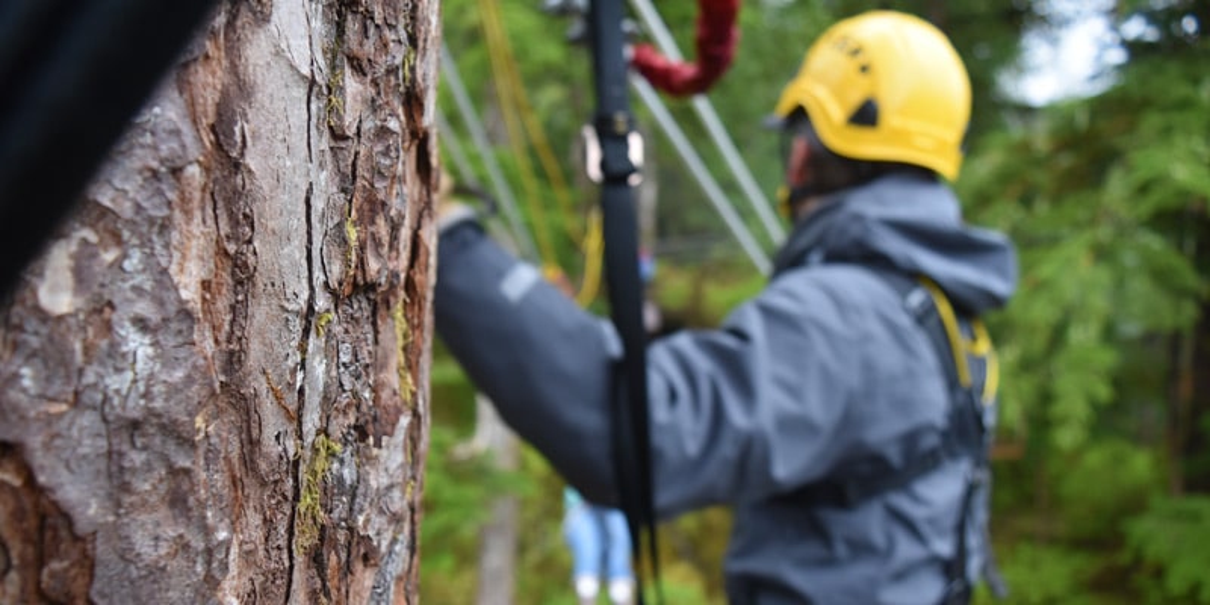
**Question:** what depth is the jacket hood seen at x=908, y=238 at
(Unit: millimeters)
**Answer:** 1544 mm

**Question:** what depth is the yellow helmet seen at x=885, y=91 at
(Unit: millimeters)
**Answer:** 1759 mm

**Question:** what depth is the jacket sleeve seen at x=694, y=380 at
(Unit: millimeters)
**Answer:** 1359 mm

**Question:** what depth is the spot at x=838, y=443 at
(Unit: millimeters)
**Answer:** 1409 mm

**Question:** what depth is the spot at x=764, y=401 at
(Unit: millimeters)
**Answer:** 1342 mm

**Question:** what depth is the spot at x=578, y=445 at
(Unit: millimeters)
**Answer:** 1334 mm

